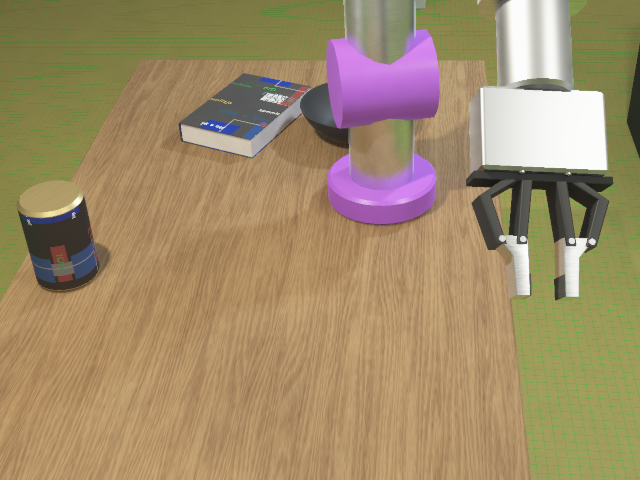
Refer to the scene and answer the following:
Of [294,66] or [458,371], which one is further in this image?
[294,66]

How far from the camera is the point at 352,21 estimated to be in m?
1.073

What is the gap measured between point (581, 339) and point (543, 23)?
143.6 cm

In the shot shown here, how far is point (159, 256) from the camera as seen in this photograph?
114.1 centimetres

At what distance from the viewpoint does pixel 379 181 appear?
3.838ft

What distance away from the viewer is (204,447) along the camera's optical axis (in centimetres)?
88.8

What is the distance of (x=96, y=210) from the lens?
1230 millimetres

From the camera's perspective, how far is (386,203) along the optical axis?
3.790 feet

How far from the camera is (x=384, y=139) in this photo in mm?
1135

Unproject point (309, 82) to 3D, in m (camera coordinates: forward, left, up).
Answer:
(1.511, 0.017, 0.252)

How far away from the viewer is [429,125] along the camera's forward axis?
4.525 feet

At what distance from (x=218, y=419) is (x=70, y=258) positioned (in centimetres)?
28.2

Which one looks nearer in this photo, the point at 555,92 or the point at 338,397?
the point at 555,92

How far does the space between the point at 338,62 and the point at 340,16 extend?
8.287ft

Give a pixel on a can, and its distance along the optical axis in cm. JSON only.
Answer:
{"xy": [58, 235], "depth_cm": 104.4}

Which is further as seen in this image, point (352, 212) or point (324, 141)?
point (324, 141)

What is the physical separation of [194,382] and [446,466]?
0.270m

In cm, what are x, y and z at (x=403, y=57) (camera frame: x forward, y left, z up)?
(108.4, -9.6, 21.0)
